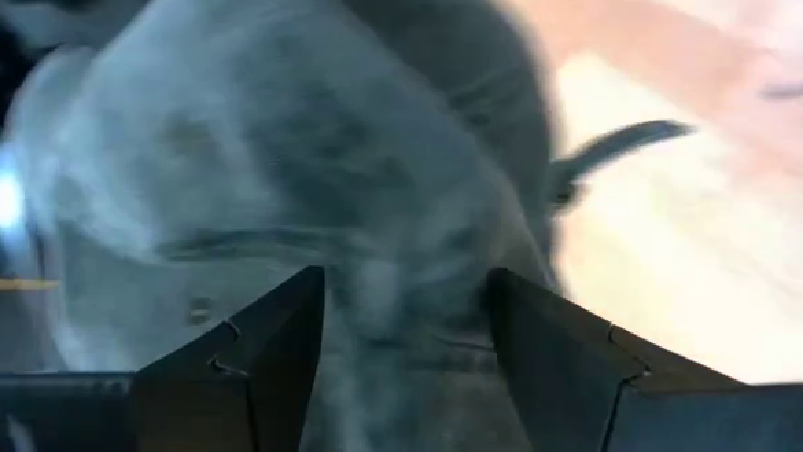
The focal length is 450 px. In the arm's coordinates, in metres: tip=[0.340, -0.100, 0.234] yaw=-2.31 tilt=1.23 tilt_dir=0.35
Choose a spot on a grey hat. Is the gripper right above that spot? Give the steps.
Grey hat: pixel (324, 193)
Spot straight below the gripper: (410, 286)
Offset right in the picture ≈ -0.005 m
Offset up in the picture ≈ 0.023 m
Picture right, in the arm's axes = (cos(yaw), sin(yaw)) = (cos(-2.31), sin(-2.31)) = (-0.674, -0.739)
Picture up, in the arm's axes = (-sin(yaw), cos(yaw)) = (0.739, -0.674)
Move = offset right × picture right + offset up × picture up = -0.005 × (-0.674, -0.739) + 0.023 × (0.739, -0.674) = (0.020, -0.012) m
Goal = tip + move = (0.340, -0.100) + (0.020, -0.012) = (0.360, -0.112) m
Length of the move = √(0.020² + (-0.012)²) = 0.023 m
Lined up (within 0.02 m)? 0.023 ≥ 0.02, so no
